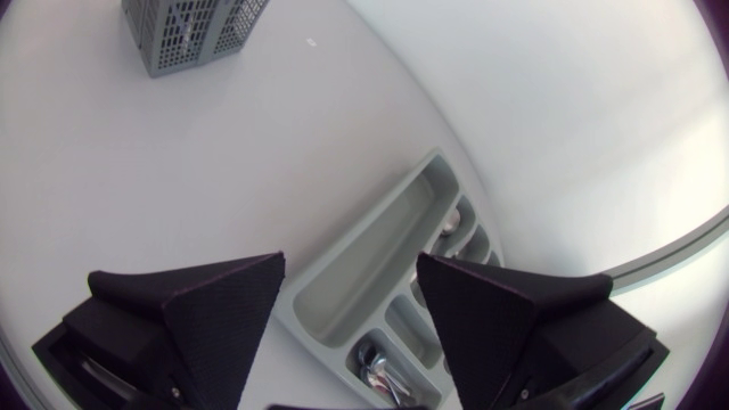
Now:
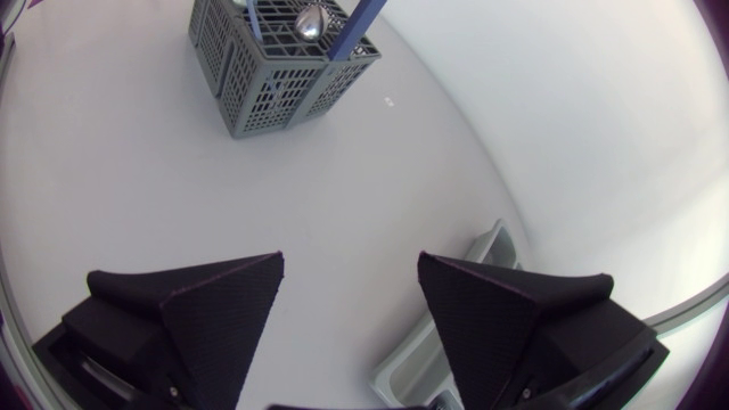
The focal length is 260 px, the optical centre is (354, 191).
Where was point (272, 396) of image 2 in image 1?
hidden
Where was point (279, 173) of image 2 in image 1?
[190, 101]
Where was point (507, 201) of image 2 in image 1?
[455, 142]
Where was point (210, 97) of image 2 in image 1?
[139, 48]
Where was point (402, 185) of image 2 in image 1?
[320, 112]
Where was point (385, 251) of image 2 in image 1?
[297, 171]
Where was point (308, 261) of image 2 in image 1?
[210, 176]
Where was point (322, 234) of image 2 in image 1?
[227, 151]
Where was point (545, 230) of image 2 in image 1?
[501, 173]
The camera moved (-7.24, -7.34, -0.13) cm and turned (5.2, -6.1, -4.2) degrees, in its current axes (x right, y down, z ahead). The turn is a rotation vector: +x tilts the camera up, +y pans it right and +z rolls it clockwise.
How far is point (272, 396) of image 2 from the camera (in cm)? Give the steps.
Match in image 1: hidden, so can't triangulate
Depth ≈ 17.4 cm
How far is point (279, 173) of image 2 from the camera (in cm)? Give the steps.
Match in image 1: (190, 101)
Lens distortion: too large to triangulate
Depth ≈ 26.9 cm
